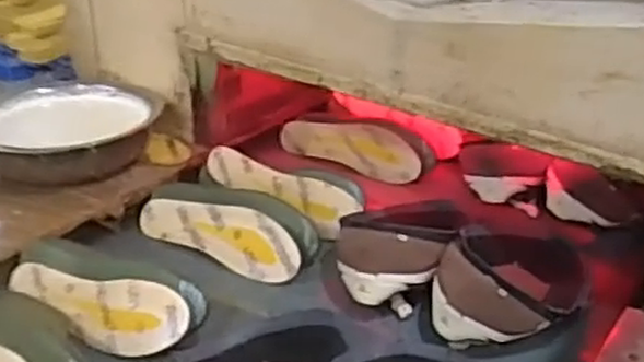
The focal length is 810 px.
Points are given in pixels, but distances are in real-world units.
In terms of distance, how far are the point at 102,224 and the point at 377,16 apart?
1.677 feet

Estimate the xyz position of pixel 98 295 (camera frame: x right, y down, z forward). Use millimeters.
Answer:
(-264, 137, 1044)

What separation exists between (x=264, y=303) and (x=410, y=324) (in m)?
0.196

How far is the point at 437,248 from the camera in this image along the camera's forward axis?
3.371 feet

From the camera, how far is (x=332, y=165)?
56.91 inches

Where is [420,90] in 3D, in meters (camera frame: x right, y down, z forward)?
(0.133, -0.123, 1.092)

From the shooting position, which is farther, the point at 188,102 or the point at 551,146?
the point at 188,102

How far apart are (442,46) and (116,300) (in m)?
0.508

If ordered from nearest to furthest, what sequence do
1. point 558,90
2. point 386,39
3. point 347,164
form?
1. point 558,90
2. point 386,39
3. point 347,164

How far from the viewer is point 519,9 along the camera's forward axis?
103.8 centimetres

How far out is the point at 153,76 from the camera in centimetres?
139.5

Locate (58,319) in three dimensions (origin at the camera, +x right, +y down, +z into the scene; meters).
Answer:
(-0.314, 0.167, 1.058)

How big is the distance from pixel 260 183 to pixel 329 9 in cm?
30.7

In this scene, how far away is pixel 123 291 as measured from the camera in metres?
1.037

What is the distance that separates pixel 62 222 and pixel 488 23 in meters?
0.654

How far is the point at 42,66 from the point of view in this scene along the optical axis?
5.608 ft

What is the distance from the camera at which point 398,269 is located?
102.0 centimetres

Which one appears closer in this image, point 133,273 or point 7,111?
point 133,273

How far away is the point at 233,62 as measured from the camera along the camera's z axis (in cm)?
127.6

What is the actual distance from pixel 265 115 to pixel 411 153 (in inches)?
12.19

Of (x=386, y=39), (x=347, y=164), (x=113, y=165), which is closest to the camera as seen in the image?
(x=386, y=39)

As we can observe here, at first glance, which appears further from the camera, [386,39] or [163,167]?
[163,167]

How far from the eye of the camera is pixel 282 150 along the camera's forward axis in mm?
1495
